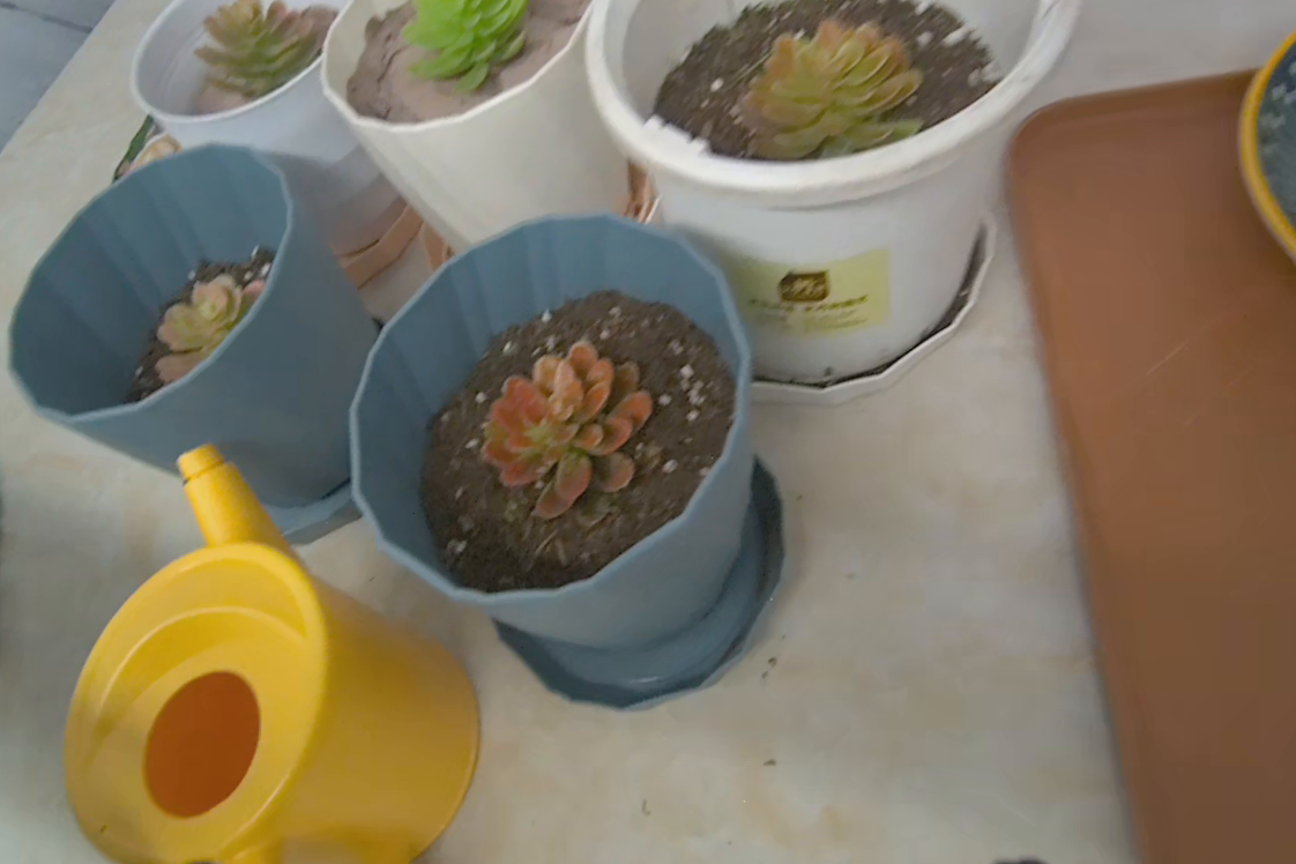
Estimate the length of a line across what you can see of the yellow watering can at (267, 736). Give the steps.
Real size ≈ 13.8 cm
Endpoints: (115, 616), (417, 855)
Size in the image = √((417 − 115)² + (855 − 616)²) = 385 px
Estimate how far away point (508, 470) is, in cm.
26.5
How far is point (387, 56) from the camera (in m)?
0.356
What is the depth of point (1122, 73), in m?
0.391
